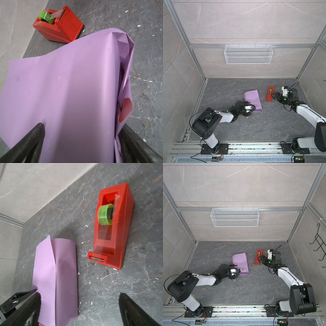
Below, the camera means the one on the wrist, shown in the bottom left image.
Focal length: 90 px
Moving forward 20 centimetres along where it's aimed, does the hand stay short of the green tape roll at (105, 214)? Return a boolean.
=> false
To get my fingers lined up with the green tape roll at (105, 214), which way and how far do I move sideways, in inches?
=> right by 1.9
